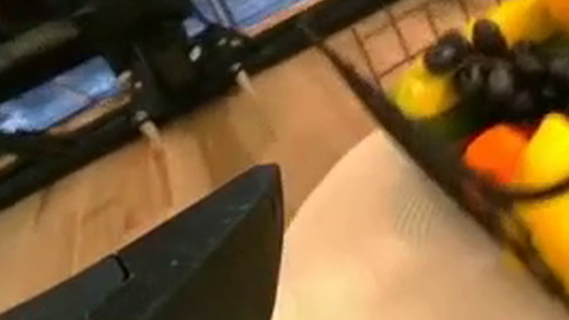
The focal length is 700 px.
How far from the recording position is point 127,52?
28.86 inches

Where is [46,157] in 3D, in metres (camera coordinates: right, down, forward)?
(-0.238, -0.005, 0.761)

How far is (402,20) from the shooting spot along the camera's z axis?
0.70 meters

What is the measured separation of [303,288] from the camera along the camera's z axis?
16.84 inches

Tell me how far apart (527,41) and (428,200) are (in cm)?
11.8

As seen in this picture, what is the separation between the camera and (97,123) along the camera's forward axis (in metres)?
0.78

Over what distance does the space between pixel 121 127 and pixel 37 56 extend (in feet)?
1.22

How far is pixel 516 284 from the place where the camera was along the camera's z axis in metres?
0.35

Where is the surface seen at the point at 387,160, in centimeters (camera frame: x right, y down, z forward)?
(7.5, 0.0, 50.0)

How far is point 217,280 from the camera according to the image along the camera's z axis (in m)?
0.08

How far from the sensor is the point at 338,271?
425mm

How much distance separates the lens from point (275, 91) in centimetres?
70.6

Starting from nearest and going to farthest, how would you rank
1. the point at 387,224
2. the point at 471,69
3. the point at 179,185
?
the point at 471,69 → the point at 387,224 → the point at 179,185

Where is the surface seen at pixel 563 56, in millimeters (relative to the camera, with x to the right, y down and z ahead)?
(158, -57, 371)

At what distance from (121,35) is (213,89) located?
0.11 meters

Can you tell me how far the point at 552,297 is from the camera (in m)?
0.33

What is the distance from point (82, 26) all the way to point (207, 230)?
0.65 meters

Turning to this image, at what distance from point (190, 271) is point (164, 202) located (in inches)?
21.38

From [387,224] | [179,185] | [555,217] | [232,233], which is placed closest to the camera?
[232,233]

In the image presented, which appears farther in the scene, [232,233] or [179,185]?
[179,185]

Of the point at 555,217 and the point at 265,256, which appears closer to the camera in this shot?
the point at 265,256

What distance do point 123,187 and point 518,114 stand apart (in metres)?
0.41

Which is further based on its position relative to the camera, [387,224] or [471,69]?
[387,224]
